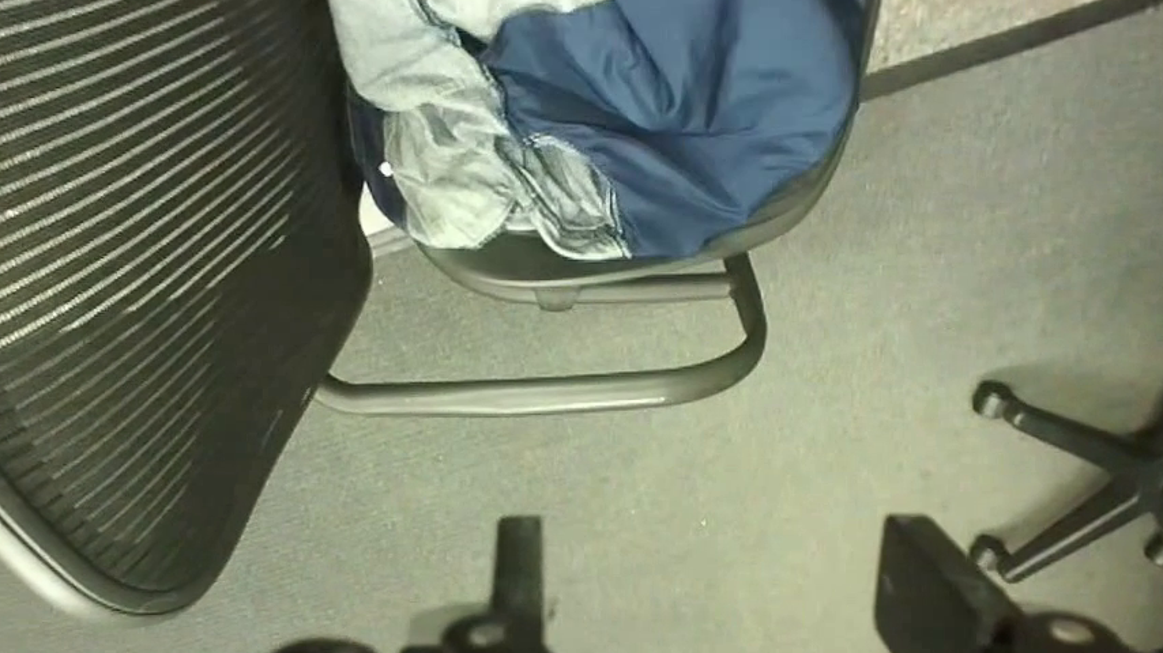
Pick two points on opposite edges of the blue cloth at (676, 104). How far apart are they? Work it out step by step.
Actual size ≈ 26.4 cm
Edges: (504, 104), (853, 104)
Size in the image = 853 - 504 = 349 px
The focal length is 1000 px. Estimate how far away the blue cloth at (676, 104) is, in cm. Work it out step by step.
Depth = focal length · actual size / size in the image = 1000 · 26.4 / 349 = 75.6 cm
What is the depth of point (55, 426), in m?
0.49
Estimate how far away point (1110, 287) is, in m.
1.53
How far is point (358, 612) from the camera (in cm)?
178.5
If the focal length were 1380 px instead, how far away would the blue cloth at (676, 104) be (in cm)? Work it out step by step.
Depth = focal length · actual size / size in the image = 1380 · 26.4 / 349 = 104.4 cm
